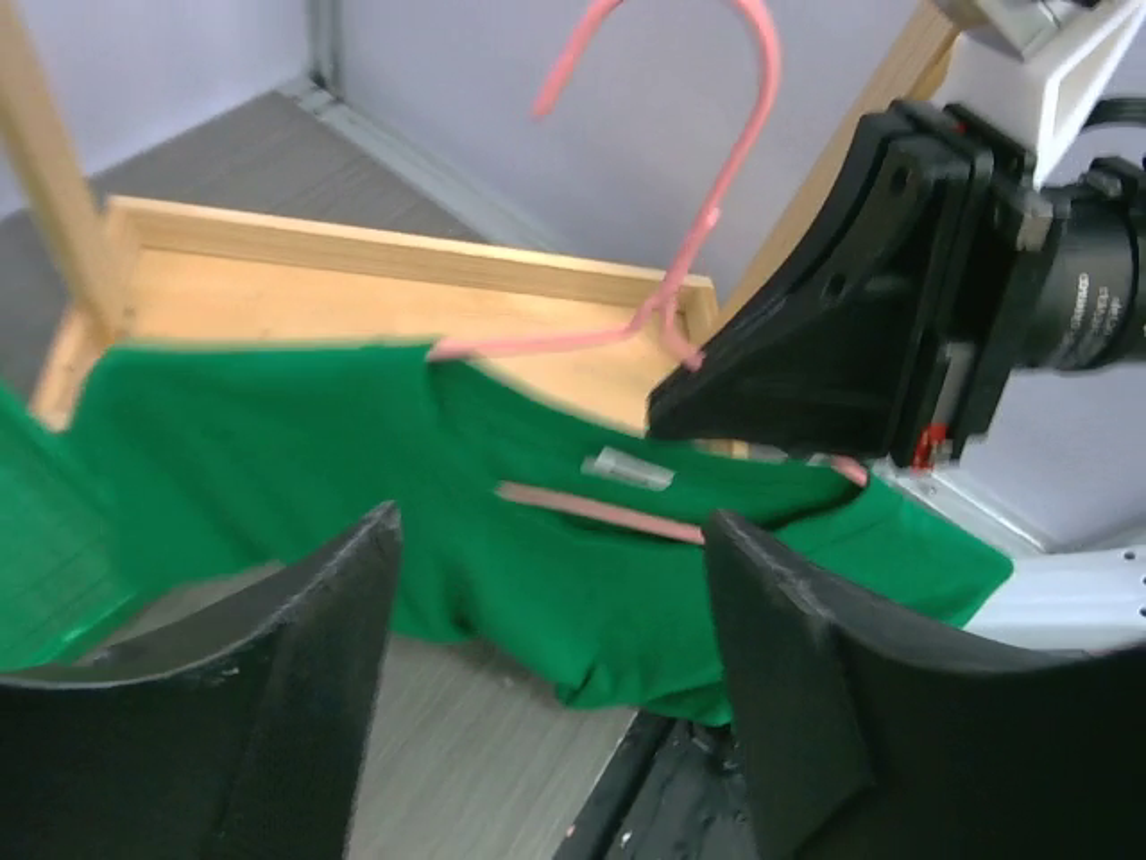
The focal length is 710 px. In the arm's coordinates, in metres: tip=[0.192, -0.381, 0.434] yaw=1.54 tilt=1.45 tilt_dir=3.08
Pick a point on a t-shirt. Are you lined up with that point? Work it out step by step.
T-shirt: at (598, 610)
Where the gripper would land, going straight down: (420, 772)
Error right in the image ≈ 0.080 m
Error up in the image ≈ 0.065 m
Image right, in the arm's axes = (cos(yaw), sin(yaw)) = (cos(1.54), sin(1.54)) = (0.031, 1.000)
Image up, in the arm's axes = (-sin(yaw), cos(yaw)) = (-1.000, 0.031)
Move = error right × image right + error up × image up = 0.080 × (0.031, 1.000) + 0.065 × (-1.000, 0.031) = (-0.063, 0.082) m
New position = tip + move = (0.192, -0.381) + (-0.063, 0.082) = (0.129, -0.299) m
Length of the move = √((-0.063)² + 0.082²) = 0.103 m
Lined up (within 0.02 m)? 0.103 ≥ 0.02, so no
